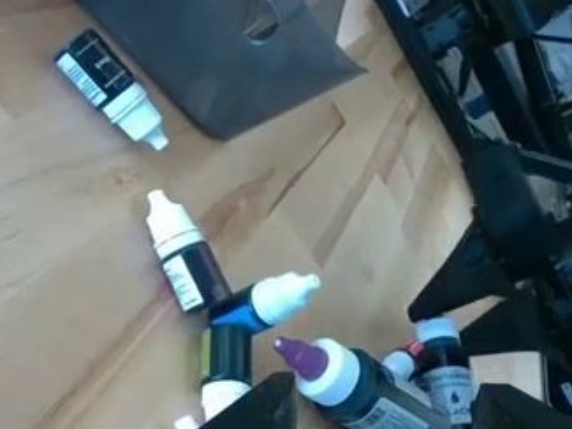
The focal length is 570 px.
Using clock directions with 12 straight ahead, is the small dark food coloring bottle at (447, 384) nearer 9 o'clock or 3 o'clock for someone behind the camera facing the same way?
3 o'clock
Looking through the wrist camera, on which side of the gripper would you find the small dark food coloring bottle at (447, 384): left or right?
right
